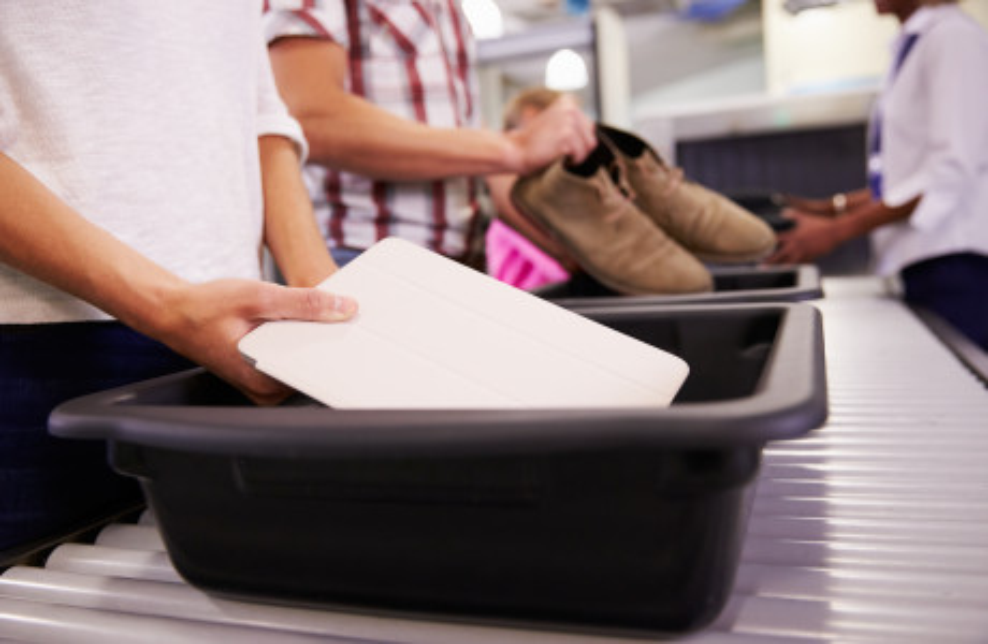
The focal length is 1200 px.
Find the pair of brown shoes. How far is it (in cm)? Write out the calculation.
Position in the image: (638, 220)
Endpoints: (518, 181), (763, 256)
Span in the image = sqrt((763 - 518)^2 + (256 - 181)^2) = 256 px
Actual span ≈ 26.2 cm
Distance = focal length * actual span / span in the image = 1200 * 26.2 / 256 = 122.8 cm
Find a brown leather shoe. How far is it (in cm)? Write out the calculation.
Position in the image: (606, 228)
Endpoints: (533, 174), (705, 290)
Span in the image = sqrt((705 - 533)^2 + (290 - 174)^2) = 207 px
Actual span ≈ 20.9 cm
Distance = focal length * actual span / span in the image = 1200 * 20.9 / 207 = 121.2 cm
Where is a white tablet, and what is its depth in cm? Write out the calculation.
Position in the image: (456, 346)
Endpoints: (250, 333), (688, 368)
Span in the image = sqrt((688 - 250)^2 + (368 - 333)^2) = 439 px
Actual span ≈ 26.1 cm
Distance = focal length * actual span / span in the image = 1200 * 26.1 / 439 = 71.3 cm
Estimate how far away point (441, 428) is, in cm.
58.7
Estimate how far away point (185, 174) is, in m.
0.873
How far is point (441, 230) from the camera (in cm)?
131.6
